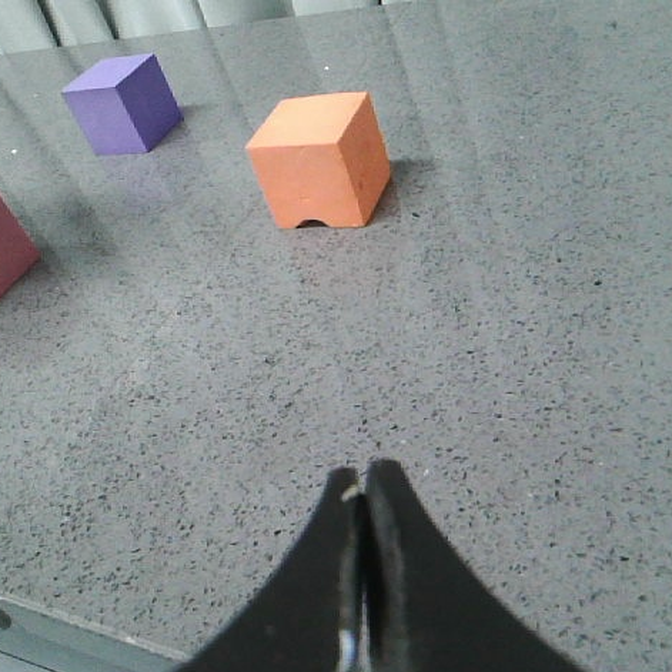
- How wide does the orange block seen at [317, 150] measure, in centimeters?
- about 8.5 centimeters
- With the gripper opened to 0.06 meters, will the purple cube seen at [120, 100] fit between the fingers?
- no
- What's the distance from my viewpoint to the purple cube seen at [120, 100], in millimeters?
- about 566 millimeters
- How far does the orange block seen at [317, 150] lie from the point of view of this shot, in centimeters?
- about 40.2 centimeters
